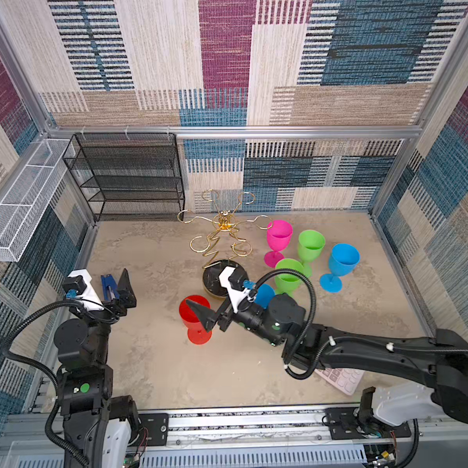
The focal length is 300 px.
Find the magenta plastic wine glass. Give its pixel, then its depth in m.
(279, 236), 0.949 m
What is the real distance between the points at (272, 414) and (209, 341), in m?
0.258
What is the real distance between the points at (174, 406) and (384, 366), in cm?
54.7
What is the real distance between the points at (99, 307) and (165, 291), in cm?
39.6
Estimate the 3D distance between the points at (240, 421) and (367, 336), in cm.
44.6
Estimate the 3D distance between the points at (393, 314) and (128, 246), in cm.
95.0
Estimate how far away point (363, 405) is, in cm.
67.2
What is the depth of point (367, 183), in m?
1.166
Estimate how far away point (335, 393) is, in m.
0.801
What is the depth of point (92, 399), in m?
0.510
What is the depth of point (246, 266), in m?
1.051
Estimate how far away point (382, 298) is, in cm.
98.4
